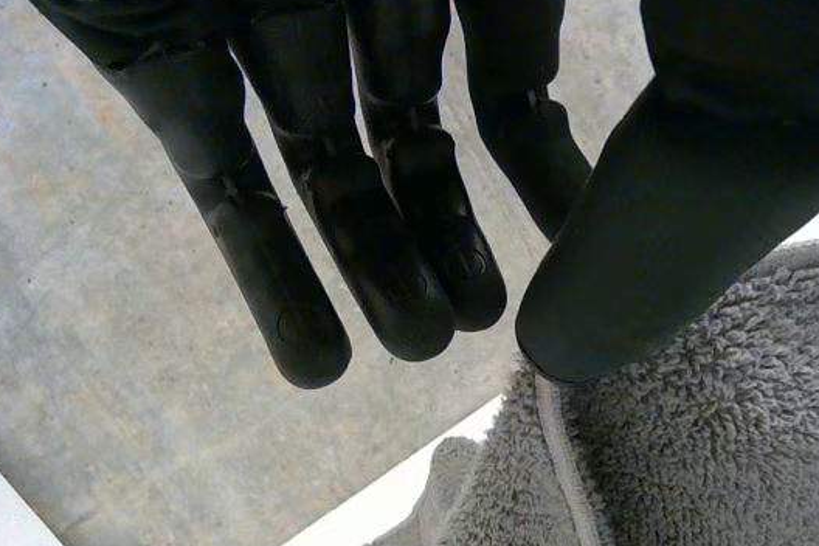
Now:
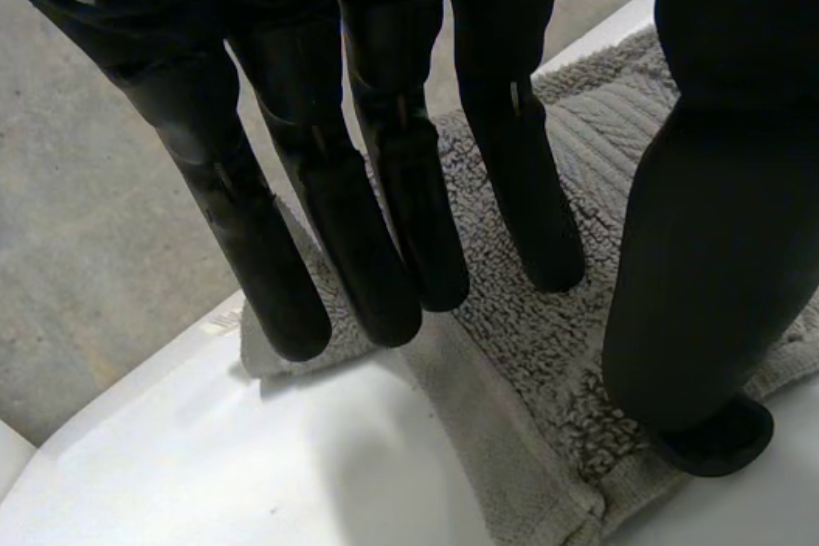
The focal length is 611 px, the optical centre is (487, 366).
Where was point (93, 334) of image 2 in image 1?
[213, 541]
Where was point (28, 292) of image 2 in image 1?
[168, 504]
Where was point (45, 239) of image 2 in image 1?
[189, 461]
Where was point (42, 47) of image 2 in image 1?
[216, 315]
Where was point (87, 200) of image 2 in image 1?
[227, 430]
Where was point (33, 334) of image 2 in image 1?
[165, 540]
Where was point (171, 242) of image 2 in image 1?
[288, 464]
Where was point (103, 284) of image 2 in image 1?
[228, 499]
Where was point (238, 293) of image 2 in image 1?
[338, 510]
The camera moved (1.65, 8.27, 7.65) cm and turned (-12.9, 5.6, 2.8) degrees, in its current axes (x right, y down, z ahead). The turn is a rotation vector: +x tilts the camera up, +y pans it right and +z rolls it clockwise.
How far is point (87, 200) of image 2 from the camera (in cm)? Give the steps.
In image 1: (227, 430)
Lens distortion: small
Corrected for the turn = (227, 430) rotated by (12.9, -5.6, -2.8) degrees = (153, 306)
Shift in y = 306 - 200 = 106 px
Pixels from centre = 306 - 366 = -60 px
Depth = (focal length · move down - pixels from centre · move ahead) / shift = (611 · 8.27 - (-60) · 7.65) / 106 = (5052.97 - (-459)) / 106 = 5511.97 / 106 = 52.0 cm
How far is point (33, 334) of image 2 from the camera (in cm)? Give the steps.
In image 1: (165, 540)
Lens distortion: small
Corrected for the turn = (165, 540) rotated by (12.9, -5.6, -2.8) degrees = (106, 421)
Shift in y = 421 - 334 = 87 px
Pixels from centre = 421 - 366 = 55 px
Depth = (focal length · move down - pixels from centre · move ahead) / shift = (611 · 8.27 - 55 · 7.65) / 87 = (5052.97 - 420.75) / 87 = 4632.22 / 87 = 53.2 cm
